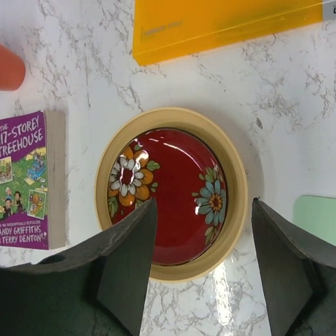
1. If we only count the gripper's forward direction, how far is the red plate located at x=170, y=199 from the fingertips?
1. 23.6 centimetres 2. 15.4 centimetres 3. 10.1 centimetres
3
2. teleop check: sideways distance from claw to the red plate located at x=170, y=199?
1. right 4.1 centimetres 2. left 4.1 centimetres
2
